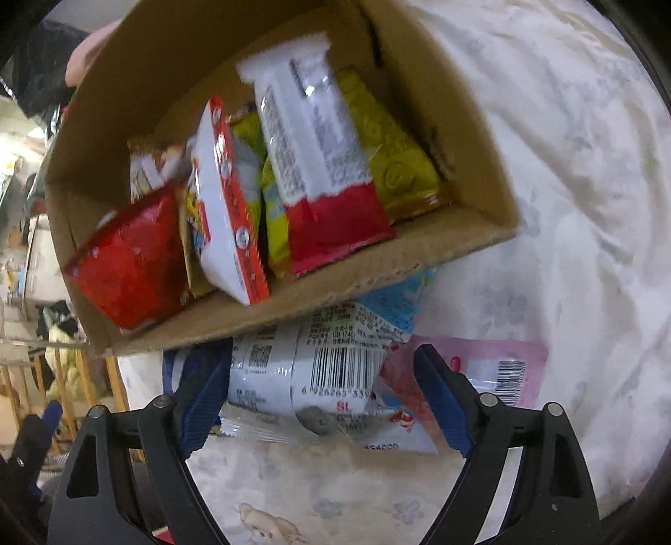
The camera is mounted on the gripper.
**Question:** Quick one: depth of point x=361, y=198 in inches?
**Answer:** 3.6in

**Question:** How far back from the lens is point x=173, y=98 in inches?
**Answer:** 6.0in

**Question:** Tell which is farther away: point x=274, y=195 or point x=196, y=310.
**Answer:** Point x=196, y=310

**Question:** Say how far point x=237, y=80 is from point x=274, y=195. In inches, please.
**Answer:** 4.7in

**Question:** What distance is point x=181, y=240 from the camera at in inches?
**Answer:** 5.4in

